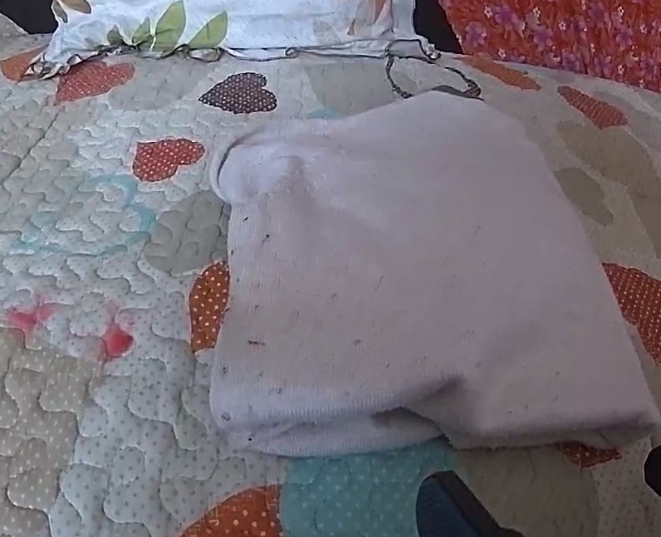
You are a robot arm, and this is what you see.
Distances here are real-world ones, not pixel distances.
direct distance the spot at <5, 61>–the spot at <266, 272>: 546mm
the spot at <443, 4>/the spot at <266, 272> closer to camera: the spot at <266, 272>
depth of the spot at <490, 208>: 284mm
